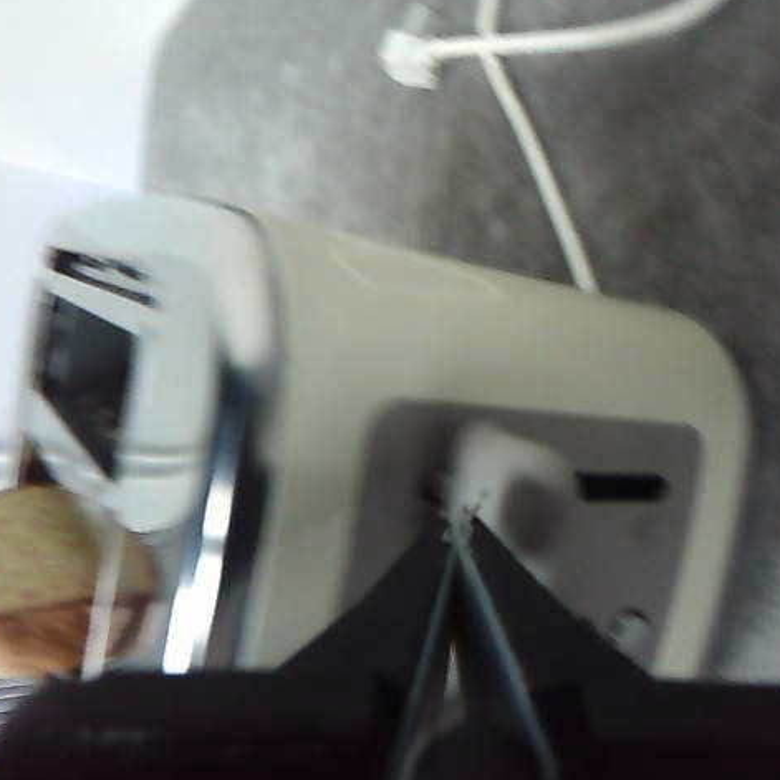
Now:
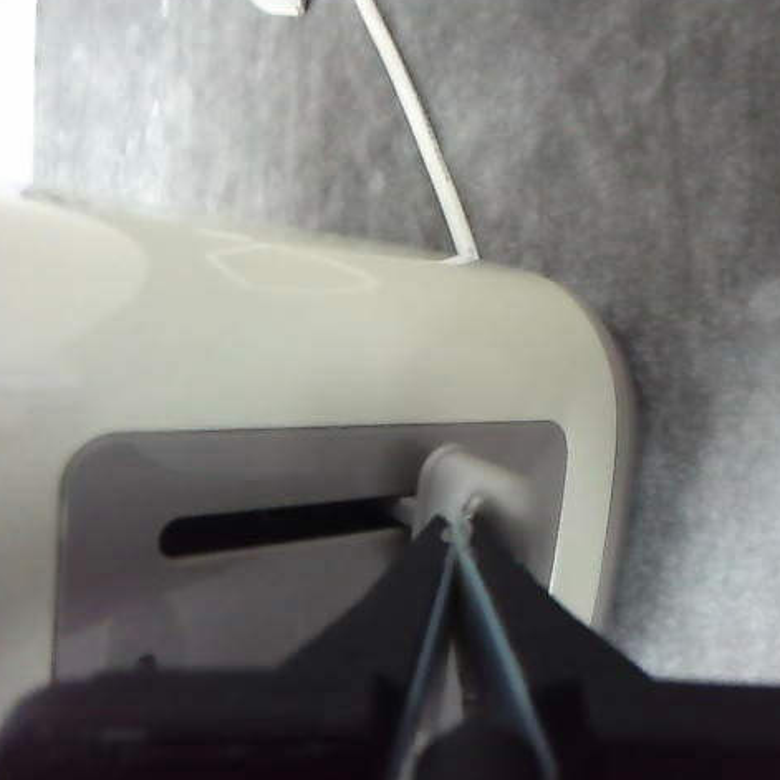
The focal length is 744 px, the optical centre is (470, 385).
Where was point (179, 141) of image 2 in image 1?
[296, 192]
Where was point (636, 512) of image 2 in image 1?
[747, 517]
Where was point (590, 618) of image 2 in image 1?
[709, 603]
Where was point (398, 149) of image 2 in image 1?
[522, 203]
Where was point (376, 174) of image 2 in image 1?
[498, 224]
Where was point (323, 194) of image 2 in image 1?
[443, 240]
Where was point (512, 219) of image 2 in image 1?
[632, 262]
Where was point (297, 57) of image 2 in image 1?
[425, 122]
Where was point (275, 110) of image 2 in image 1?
[399, 167]
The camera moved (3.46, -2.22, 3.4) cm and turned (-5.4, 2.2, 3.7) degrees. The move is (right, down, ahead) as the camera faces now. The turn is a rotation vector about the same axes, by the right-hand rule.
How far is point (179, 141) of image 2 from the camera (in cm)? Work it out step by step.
In image 1: (296, 192)
Lens distortion: small
Without the rotation = (296, 192) rotated by (5.4, -2.2, -3.7) degrees = (245, 126)
Parallax in x = 245 - 179 = 66 px
Pixels from centre = 245 - 470 = -225 px
Depth = (focal length * move right - pixels from centre * move ahead) / parallax = (744 * 3.46 - (-225) * 3.4) / 66 = (2574.24 - (-765)) / 66 = 3339.24 / 66 = 50.6 cm
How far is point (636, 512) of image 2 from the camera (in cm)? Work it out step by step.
In image 1: (747, 517)
Lens distortion: small
Without the rotation = (747, 517) rotated by (5.4, -2.2, -3.7) degrees = (718, 428)
Parallax in y = 428 - 512 = -84 px
Pixels from centre = 428 - 385 = 43 px
Depth = (focal length * move down - pixels from centre * move ahead) / parallax = (744 * (-2.22) - 43 * 3.4) / (-84) = (-1651.68 - 146.2) / (-84) = -1797.88 / (-84) = 21.4 cm
